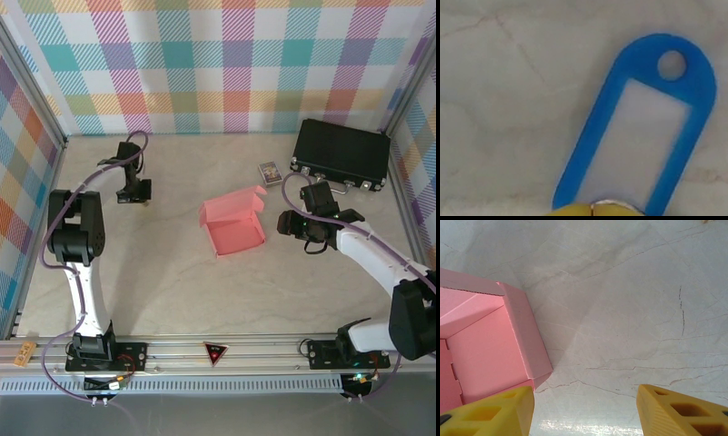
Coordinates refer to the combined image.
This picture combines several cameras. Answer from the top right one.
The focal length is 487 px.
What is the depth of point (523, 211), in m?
0.103
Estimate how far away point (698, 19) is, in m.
0.099
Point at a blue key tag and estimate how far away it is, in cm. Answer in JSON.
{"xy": [635, 137], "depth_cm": 10.2}
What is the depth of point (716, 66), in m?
0.100
